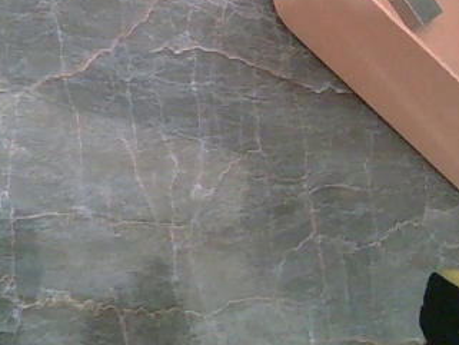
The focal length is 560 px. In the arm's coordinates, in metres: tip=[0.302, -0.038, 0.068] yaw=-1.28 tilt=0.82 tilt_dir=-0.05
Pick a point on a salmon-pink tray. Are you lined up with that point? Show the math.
Salmon-pink tray: at (418, 93)
Going straight down, the gripper lands at: (88, 292)
Gap right in the picture ≈ 0.088 m
Gap up in the picture ≈ 0.053 m
Picture right, in the arm's axes = (cos(yaw), sin(yaw)) = (cos(-1.28), sin(-1.28)) = (0.287, -0.958)
Picture up, in the arm's axes = (-sin(yaw), cos(yaw)) = (0.958, 0.287)
Move = gap right × picture right + gap up × picture up = 0.088 × (0.287, -0.958) + 0.053 × (0.958, 0.287) = (0.076, -0.069) m
Target = tip + move = (0.302, -0.038) + (0.076, -0.069) = (0.378, -0.107) m
Distance to move = √(0.076² + (-0.069)²) = 0.103 m
Lined up (within 0.02 m)? 0.103 ≥ 0.02, so no
